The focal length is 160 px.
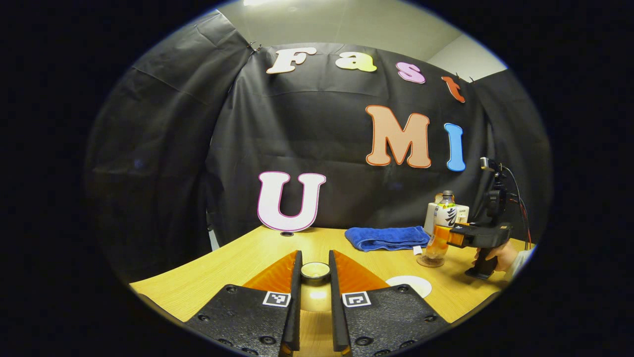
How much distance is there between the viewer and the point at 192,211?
482 millimetres

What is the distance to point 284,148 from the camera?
69.2cm

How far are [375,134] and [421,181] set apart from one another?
31.7 cm

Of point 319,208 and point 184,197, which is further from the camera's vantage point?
point 319,208

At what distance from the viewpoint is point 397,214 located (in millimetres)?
625

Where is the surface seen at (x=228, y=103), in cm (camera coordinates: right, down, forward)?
(-42.6, -41.7, 59.7)

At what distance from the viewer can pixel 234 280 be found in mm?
216

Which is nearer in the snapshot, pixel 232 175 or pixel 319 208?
pixel 232 175

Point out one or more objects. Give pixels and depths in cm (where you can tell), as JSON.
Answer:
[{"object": "round coaster", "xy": [429, 262], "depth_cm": 29.0}, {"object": "open teacup", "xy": [316, 271]}, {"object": "folded blue towel", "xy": [386, 238], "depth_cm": 48.1}]

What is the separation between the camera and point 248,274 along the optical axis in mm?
251

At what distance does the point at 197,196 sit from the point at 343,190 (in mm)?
615

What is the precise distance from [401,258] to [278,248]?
36.9 centimetres

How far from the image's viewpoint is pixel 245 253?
34.9 cm

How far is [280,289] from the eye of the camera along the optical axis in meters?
0.08

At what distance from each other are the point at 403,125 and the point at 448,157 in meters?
0.30

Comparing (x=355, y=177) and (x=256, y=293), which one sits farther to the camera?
(x=355, y=177)

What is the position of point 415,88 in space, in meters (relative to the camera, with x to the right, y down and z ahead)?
(0.542, -0.567, 0.600)

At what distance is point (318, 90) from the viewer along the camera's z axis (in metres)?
0.67
